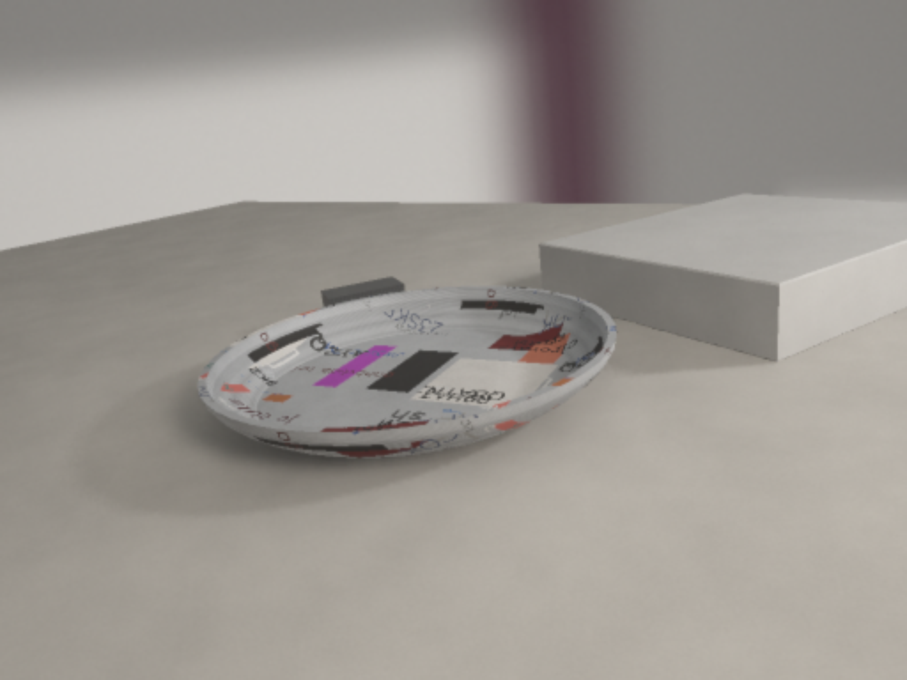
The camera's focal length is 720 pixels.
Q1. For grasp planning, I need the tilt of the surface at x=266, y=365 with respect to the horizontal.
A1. 38 deg

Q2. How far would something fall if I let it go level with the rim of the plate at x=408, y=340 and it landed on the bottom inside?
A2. 1.6 cm

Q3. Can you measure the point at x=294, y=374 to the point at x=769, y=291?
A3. 19.1 cm

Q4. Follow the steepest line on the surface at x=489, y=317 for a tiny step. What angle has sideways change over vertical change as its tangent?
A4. 53 deg

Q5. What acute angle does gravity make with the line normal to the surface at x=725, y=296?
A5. 90 deg

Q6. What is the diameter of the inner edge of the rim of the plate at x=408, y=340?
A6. 15.2 cm

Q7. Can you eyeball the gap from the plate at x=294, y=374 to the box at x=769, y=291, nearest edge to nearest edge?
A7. 3.2 cm

